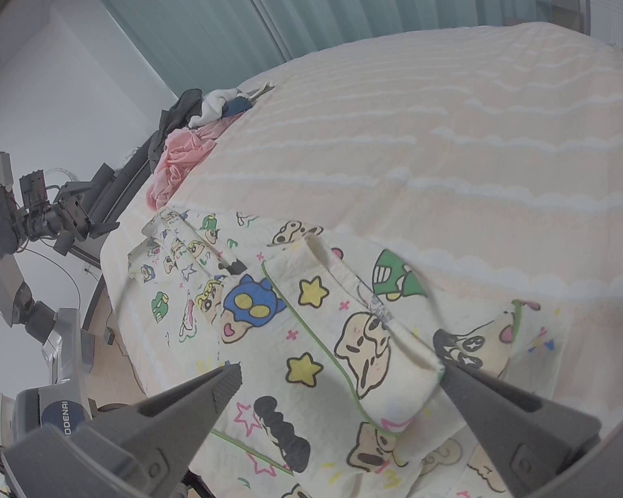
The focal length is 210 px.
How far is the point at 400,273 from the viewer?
13.0 centimetres

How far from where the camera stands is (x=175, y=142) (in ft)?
1.669

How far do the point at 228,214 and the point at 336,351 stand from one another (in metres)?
0.231

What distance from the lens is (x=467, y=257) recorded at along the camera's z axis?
0.126m

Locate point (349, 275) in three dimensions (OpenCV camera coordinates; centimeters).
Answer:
(2.8, 1.9, 14.8)

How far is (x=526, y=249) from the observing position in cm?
10.3

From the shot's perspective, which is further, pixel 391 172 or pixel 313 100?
pixel 313 100

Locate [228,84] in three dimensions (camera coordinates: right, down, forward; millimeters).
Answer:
(-793, -1510, 1601)

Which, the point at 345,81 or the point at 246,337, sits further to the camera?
the point at 345,81

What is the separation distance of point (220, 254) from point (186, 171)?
46.1cm

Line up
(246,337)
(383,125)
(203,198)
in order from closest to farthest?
1. (246,337)
2. (383,125)
3. (203,198)

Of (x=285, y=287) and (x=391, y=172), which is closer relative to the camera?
(x=285, y=287)

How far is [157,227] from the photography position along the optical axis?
0.345 m

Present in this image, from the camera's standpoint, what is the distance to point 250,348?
13.2 cm

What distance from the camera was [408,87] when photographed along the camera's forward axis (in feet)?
0.957

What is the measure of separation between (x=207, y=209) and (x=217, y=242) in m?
0.133

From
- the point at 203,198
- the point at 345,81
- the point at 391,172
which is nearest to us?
the point at 391,172

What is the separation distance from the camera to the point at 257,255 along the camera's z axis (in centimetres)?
19.2

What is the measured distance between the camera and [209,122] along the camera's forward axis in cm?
58.3

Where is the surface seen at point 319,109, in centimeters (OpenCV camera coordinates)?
(1.0, -27.5, 37.4)

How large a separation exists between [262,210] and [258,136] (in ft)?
0.840

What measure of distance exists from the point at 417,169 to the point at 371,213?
69mm

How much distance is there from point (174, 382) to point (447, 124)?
446 millimetres
